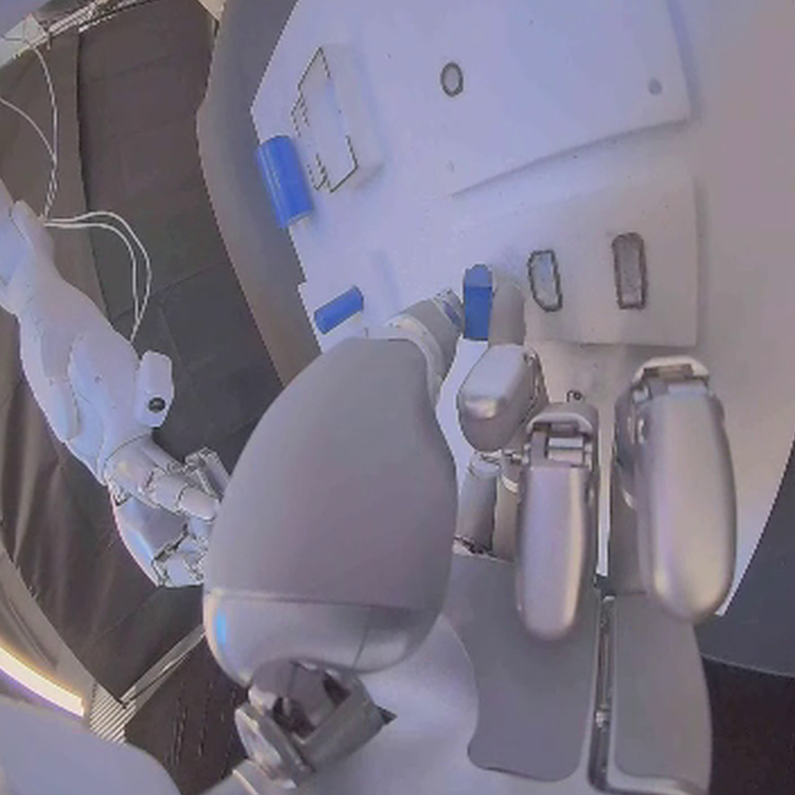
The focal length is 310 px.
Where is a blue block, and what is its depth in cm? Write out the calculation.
Pixel: (281, 168)
Opposite edges: (271, 138), (298, 217)
Size in the image = √((298 − 271)² + (217 − 138)²) = 83 px
Real size ≈ 6.0 cm
Distance from the camera = focal length × real size / size in the image = 310 × 6.0 / 83 = 22.4 cm
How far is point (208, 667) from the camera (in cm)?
70.4
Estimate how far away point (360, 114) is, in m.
0.147
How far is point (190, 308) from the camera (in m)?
0.775
